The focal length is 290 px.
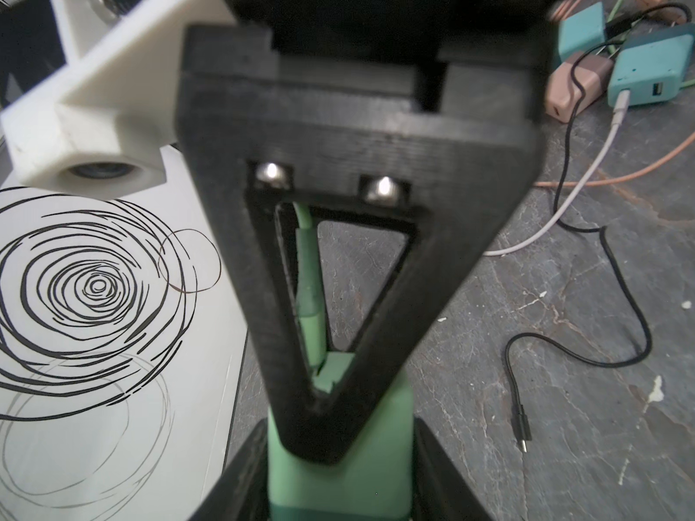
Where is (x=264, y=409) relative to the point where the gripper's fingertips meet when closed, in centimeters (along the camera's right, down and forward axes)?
(-12.3, 15.9, 34.2)

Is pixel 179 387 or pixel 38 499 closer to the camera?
pixel 38 499

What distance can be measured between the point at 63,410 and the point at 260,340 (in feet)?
1.648

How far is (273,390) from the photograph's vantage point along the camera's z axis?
0.067 meters

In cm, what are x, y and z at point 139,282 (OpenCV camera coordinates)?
(-35.1, 3.5, 48.1)

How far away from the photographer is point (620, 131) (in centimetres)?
25.3

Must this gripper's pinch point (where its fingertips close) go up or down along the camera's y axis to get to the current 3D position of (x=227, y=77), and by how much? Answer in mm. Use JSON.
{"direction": "up", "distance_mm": 82}

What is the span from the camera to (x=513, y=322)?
10.03 inches

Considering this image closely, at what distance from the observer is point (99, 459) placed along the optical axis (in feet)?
1.265

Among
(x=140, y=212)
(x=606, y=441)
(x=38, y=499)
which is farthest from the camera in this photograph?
(x=140, y=212)

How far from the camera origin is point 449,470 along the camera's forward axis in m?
0.069

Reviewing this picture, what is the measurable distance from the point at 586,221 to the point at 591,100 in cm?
11.3

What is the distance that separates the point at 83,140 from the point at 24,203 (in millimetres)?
517

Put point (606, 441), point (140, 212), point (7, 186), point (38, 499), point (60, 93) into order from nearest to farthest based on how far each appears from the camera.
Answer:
point (60, 93)
point (606, 441)
point (38, 499)
point (7, 186)
point (140, 212)

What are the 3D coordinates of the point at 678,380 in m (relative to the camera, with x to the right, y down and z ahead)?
(0.202, 0.068, 0.182)

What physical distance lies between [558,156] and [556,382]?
0.192 m

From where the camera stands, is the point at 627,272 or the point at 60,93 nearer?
the point at 60,93

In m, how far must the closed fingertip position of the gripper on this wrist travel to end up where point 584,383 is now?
0.209

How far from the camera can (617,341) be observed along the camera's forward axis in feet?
0.678

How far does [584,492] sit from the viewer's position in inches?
7.47

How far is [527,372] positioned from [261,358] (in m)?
0.243

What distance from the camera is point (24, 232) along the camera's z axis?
1.287 feet

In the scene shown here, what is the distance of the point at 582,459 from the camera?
0.196m

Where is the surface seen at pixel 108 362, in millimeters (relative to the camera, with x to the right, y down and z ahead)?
(-355, 142, 421)

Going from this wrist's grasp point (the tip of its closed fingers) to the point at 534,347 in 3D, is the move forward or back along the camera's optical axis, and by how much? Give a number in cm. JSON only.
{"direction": "forward", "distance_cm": 14.5}

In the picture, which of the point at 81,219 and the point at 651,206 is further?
the point at 81,219

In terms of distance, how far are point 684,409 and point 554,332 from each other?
0.074 meters
